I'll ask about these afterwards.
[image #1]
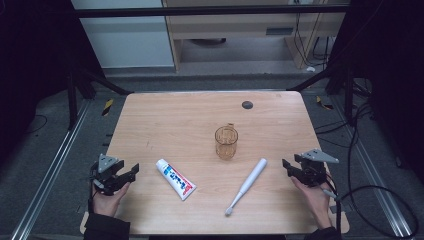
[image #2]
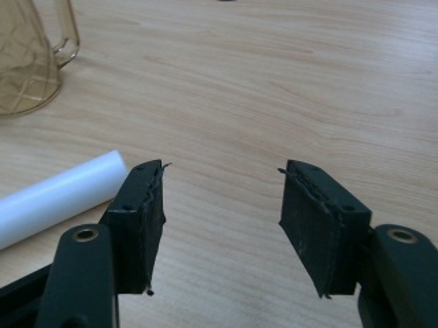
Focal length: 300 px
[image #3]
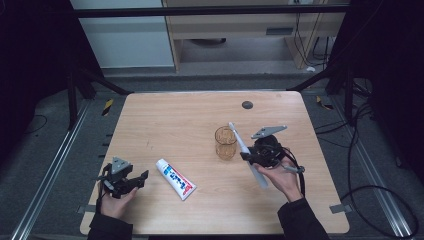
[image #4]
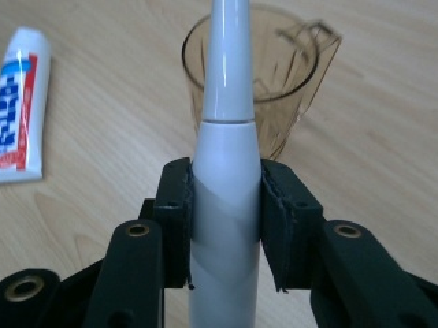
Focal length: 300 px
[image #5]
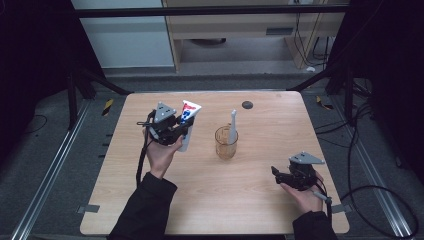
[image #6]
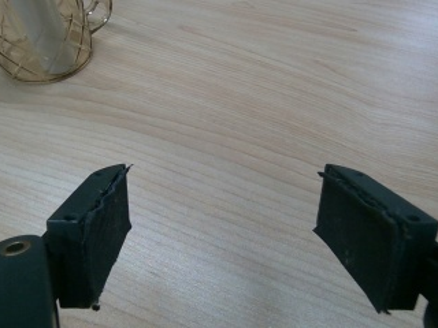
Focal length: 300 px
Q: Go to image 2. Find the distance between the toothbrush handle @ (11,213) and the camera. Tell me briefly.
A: 15 cm or so.
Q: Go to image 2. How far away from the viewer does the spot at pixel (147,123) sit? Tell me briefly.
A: Depth: 22 cm.
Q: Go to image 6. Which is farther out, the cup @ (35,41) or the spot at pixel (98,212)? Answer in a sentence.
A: The cup @ (35,41) is the farther one.
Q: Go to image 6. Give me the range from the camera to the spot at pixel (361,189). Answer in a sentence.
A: The spot at pixel (361,189) sits about 8 cm away.
